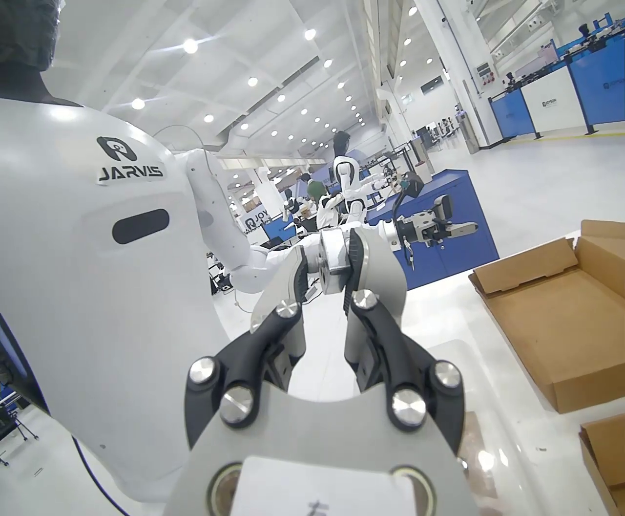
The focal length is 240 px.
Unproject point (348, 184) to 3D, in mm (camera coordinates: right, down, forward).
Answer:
(328, -660, 2431)

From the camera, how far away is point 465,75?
467.1cm

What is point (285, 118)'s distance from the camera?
611.0cm

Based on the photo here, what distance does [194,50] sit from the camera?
3.065 meters

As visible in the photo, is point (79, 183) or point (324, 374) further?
point (324, 374)

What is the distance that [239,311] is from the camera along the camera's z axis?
355.7 centimetres

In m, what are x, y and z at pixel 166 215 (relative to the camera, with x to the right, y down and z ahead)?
(-0.191, -0.042, 0.285)

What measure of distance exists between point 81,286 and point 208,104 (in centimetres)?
525.5

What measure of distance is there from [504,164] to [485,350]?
16.468 ft

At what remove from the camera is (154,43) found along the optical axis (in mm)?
2652

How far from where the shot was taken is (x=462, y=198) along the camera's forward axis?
1.368 meters

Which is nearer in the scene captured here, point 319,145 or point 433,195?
point 433,195

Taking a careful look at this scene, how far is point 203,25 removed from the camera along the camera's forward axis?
283.2cm

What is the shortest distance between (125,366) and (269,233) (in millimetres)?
4746

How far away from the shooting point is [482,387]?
37.6 centimetres

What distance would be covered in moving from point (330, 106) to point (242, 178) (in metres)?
3.025

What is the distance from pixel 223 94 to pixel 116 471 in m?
5.359

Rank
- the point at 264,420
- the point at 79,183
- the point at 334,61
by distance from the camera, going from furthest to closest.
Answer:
the point at 334,61
the point at 79,183
the point at 264,420

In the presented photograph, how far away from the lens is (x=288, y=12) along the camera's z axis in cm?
335.3

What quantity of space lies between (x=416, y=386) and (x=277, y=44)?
5254 mm

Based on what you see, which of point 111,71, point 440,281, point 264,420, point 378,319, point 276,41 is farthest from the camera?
point 276,41

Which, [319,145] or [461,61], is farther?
[319,145]

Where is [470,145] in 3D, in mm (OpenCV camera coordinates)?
(3808, -2561, 5699)
